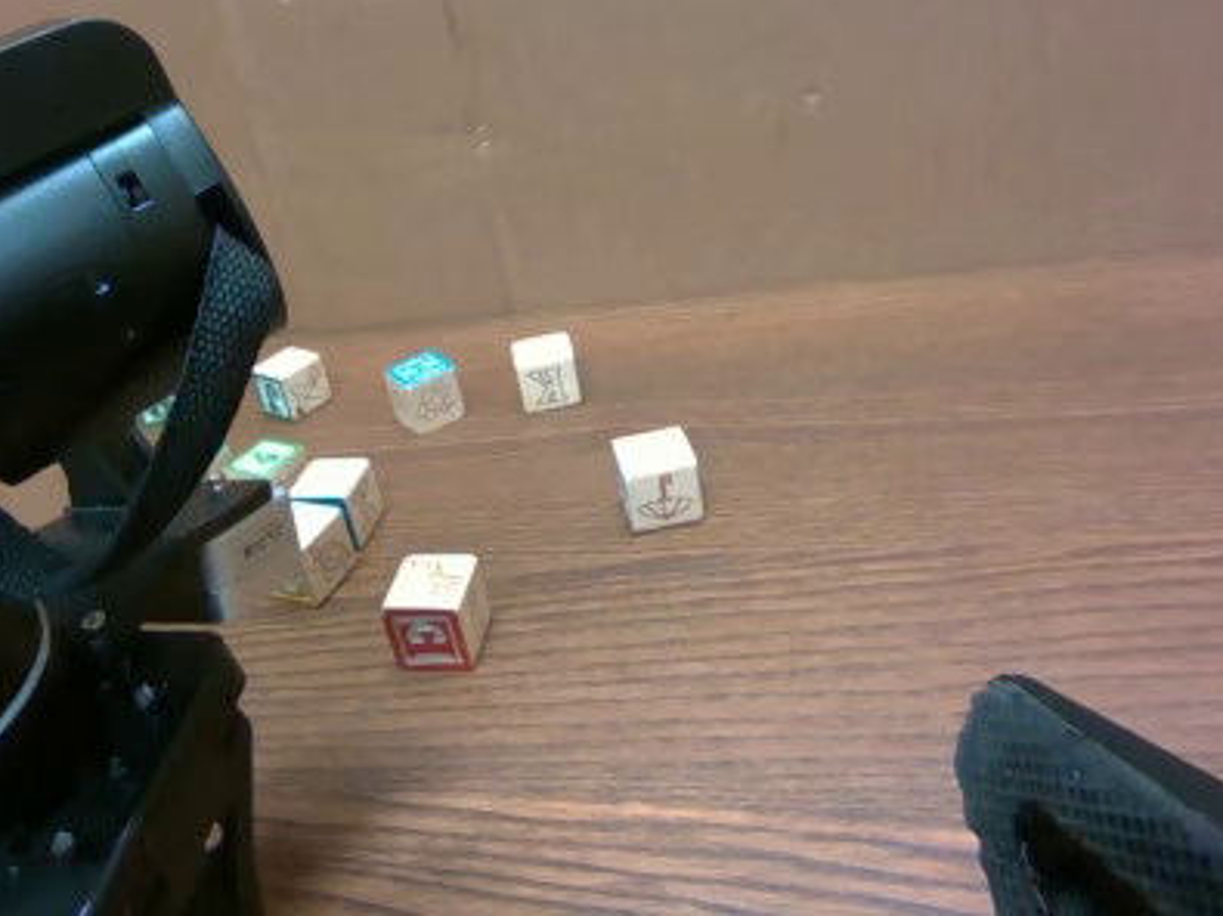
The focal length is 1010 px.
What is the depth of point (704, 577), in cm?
38.9
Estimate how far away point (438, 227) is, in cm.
64.6
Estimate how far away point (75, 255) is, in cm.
15.8
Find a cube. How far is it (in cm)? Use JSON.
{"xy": [435, 608], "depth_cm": 35.9}
